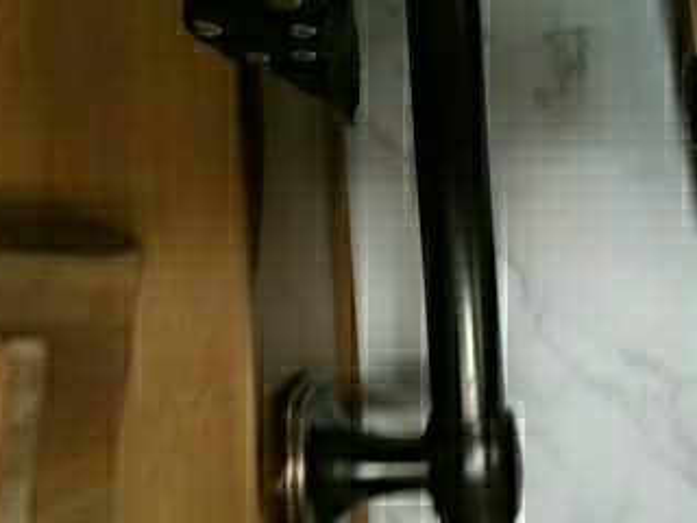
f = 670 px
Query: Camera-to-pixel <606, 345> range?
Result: 25.8 centimetres
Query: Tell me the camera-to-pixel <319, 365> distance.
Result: 21.9 centimetres
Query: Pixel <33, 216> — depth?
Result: 16.4 centimetres
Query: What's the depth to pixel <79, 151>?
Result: 16.2 centimetres
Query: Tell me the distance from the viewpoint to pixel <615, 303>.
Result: 25.8 centimetres
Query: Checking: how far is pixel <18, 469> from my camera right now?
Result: 12.8 centimetres
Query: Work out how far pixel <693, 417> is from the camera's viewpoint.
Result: 25.1 centimetres
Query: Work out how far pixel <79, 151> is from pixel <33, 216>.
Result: 1.9 centimetres
